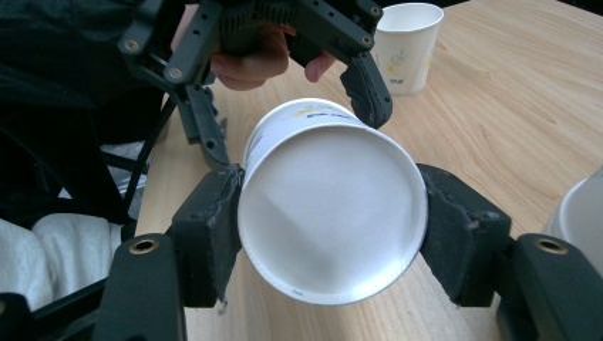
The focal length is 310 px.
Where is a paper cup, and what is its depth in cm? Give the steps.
Position in the image: (333, 199)
Opposite edges: (273, 284), (376, 130)
Apparent size = √((376 - 273)² + (284 - 130)²) = 185 px
Real size ≈ 4.7 cm
Distance = focal length · real size / apparent size = 310 · 4.7 / 185 = 7.9 cm
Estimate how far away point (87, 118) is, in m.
0.391
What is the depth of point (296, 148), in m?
0.076
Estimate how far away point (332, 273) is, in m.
0.082
